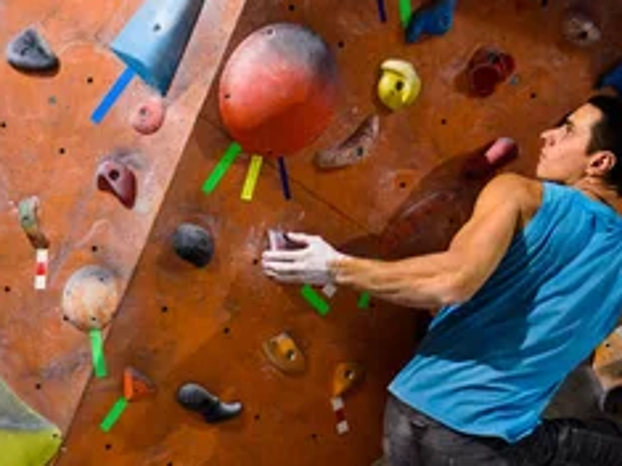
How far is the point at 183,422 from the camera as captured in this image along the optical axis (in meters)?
2.96

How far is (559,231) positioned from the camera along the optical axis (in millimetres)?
2913

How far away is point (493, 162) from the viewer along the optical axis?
302cm

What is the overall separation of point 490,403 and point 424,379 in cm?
13

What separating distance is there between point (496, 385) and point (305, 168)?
521 millimetres

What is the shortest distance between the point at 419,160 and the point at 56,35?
2.31ft

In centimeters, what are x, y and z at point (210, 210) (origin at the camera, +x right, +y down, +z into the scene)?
(-18, -4, 291)

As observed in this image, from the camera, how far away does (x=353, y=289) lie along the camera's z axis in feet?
9.80

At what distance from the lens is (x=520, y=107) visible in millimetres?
3041

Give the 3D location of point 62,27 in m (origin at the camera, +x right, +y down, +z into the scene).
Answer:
(-0.46, -0.38, 2.96)

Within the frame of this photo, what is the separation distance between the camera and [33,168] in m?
2.95

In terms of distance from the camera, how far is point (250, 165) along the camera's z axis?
292 cm

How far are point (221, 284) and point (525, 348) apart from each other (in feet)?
1.84

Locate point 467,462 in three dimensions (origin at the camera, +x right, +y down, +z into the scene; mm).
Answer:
(278, 408, 2870)

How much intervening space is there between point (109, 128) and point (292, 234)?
0.38 m

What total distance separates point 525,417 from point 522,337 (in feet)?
0.47

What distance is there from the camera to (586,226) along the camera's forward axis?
293cm

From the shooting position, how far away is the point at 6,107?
2.96m
